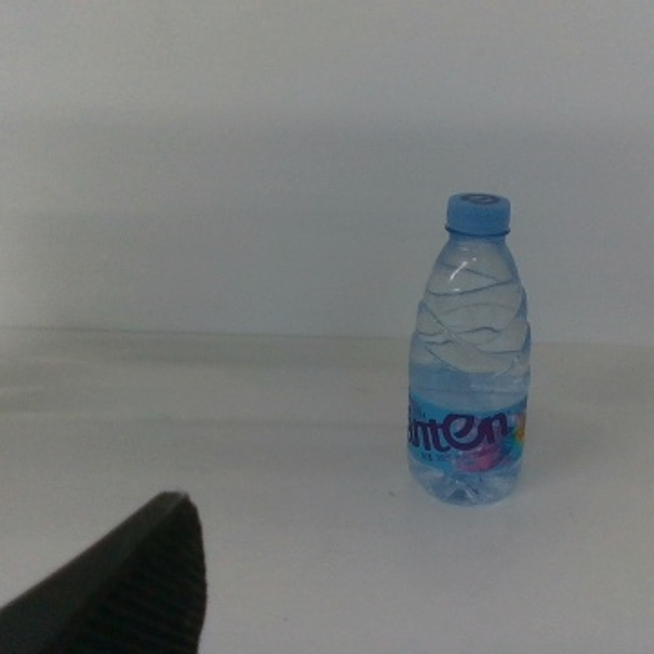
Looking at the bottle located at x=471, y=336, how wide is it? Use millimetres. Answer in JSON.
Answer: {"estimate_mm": 64}
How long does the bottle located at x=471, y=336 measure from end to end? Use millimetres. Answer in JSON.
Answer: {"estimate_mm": 169}
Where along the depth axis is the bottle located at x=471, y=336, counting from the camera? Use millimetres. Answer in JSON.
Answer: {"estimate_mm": 427}
